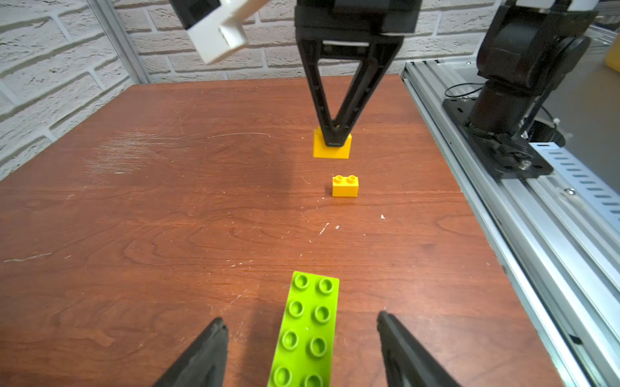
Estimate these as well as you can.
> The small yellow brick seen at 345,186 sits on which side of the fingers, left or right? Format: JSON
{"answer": "right"}
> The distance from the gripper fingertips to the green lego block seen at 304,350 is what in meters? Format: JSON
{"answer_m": 0.031}
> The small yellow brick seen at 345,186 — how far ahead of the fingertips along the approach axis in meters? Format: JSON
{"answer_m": 0.180}
